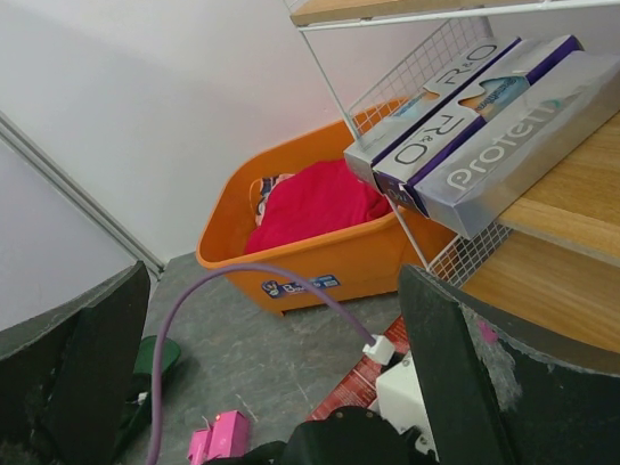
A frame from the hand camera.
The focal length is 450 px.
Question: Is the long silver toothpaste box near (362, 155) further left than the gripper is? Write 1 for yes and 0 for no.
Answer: 0

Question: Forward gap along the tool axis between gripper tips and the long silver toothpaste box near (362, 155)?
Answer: That'd be 21.8 centimetres.

